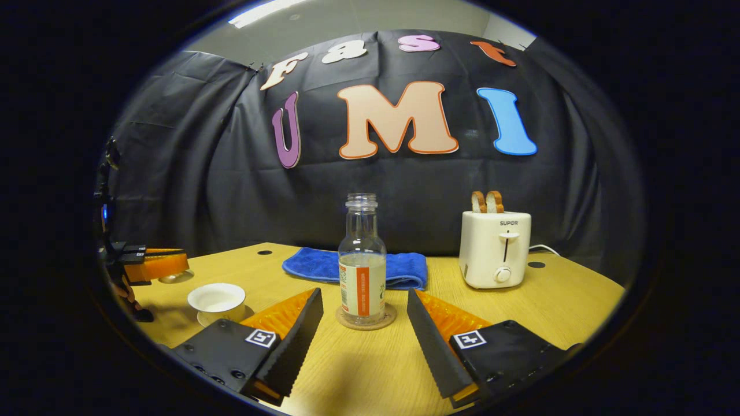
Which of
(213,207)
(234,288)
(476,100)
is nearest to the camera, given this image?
(234,288)

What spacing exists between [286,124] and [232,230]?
1.849 feet

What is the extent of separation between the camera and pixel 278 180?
63.0cm

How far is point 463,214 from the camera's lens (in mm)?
426

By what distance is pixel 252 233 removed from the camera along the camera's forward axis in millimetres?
672

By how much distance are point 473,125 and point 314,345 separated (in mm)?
654

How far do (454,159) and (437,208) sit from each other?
165 millimetres

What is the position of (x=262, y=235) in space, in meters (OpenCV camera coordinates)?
(-0.455, 0.107, 0.678)

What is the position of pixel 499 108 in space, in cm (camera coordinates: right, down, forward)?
(41.1, -37.6, 38.9)

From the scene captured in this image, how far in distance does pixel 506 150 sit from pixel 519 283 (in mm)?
411

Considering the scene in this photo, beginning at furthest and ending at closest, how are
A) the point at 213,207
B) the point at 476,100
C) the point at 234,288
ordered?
1. the point at 213,207
2. the point at 476,100
3. the point at 234,288

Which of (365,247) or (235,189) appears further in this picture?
(235,189)

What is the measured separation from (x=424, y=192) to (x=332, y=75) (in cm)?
65.5

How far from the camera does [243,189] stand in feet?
2.136

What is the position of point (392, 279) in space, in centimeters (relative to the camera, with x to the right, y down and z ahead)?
(4.1, 14.2, 32.4)

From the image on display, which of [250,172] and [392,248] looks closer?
[392,248]

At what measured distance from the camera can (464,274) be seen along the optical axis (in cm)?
32.3

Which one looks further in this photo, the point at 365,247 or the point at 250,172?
the point at 250,172

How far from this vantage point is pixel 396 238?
0.547 metres

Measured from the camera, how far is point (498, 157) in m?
0.416

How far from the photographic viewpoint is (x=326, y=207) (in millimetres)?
594

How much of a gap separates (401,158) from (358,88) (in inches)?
13.88

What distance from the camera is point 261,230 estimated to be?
67.4 cm
